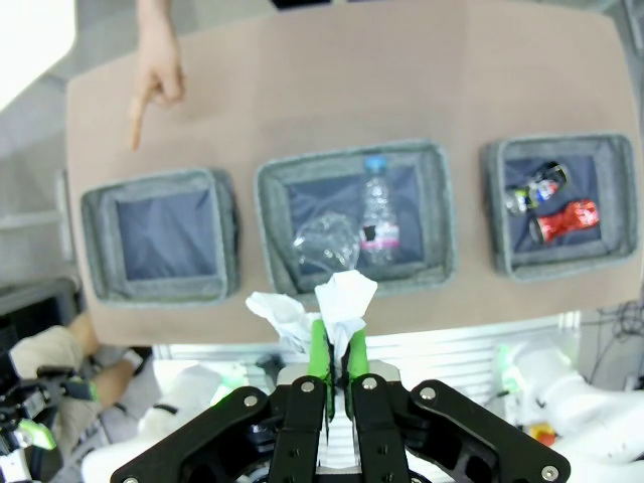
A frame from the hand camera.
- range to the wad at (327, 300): 146 mm
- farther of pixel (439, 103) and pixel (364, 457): Pixel (439, 103)
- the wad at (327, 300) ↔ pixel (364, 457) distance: 76 mm
